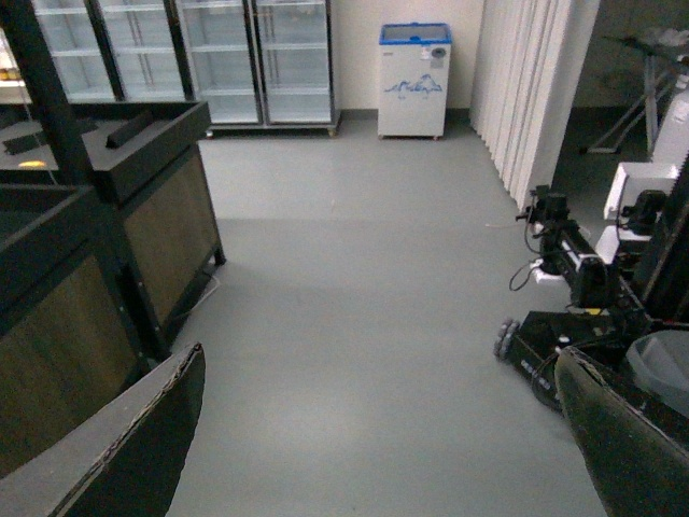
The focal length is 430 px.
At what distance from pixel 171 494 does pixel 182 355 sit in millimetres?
28

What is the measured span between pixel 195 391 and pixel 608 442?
86 mm

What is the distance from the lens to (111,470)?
6.7cm

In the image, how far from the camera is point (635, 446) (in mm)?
76

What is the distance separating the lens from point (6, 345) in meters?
0.827

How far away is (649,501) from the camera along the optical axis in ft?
0.243

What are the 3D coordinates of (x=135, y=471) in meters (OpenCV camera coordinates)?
(-0.036, 0.036, 0.073)

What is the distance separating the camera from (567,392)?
96mm

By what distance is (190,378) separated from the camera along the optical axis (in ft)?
0.298

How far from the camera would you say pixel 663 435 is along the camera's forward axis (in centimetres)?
7.1

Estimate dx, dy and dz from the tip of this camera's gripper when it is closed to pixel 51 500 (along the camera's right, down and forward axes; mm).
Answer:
(-48, 10, -43)

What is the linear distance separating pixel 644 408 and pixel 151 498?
0.300 feet

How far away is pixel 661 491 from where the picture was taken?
72mm

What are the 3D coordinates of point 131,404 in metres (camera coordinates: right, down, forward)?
(-0.038, 0.025, 0.076)

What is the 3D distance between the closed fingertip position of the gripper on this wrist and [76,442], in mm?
60

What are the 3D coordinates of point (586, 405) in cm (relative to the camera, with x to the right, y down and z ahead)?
(5.0, 3.0, 8.9)

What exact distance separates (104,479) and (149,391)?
0.056ft

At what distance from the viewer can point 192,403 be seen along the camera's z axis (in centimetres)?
9.2
